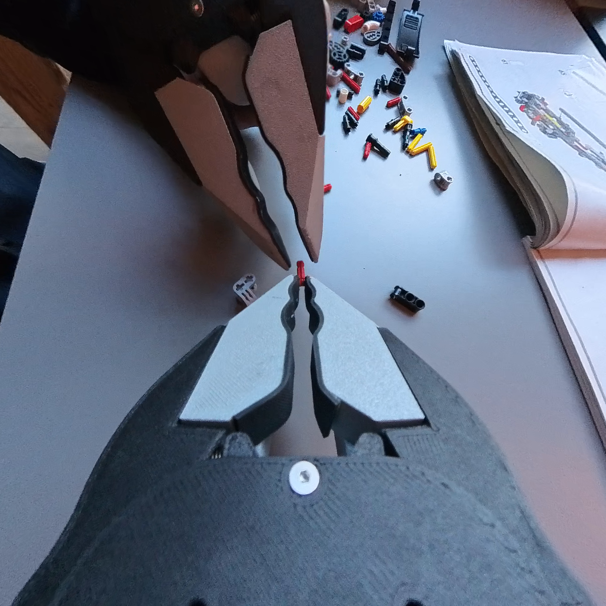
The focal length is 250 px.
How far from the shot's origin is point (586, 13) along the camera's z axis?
0.351 m

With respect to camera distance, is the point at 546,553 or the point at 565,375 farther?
the point at 565,375

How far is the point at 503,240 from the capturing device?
8.22 inches

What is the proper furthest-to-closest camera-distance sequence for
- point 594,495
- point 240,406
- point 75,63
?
1. point 75,63
2. point 594,495
3. point 240,406

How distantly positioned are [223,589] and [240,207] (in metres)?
0.134

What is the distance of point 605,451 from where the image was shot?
0.534 feet

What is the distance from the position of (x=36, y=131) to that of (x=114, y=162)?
38.87 inches

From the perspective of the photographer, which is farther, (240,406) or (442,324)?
(442,324)

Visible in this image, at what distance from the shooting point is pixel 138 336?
0.505 feet

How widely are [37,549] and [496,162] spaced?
401 millimetres

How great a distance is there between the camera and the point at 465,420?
0.212ft

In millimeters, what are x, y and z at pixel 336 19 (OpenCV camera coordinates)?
(36, -298, 267)

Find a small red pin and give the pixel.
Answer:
(300, 269)

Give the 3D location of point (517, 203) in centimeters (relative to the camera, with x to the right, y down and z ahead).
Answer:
(18.9, -8.8, 22.4)

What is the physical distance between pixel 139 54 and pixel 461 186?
0.238 meters

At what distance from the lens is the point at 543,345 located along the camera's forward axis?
18.2cm

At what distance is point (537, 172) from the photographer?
199 mm

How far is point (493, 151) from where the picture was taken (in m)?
0.234

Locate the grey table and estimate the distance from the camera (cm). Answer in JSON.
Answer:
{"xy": [131, 229], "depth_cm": 17.5}
